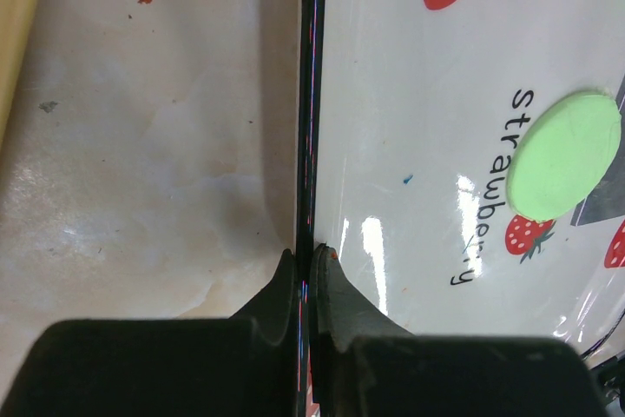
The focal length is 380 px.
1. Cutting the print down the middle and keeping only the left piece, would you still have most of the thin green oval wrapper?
no
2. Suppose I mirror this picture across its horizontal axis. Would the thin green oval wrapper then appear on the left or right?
right
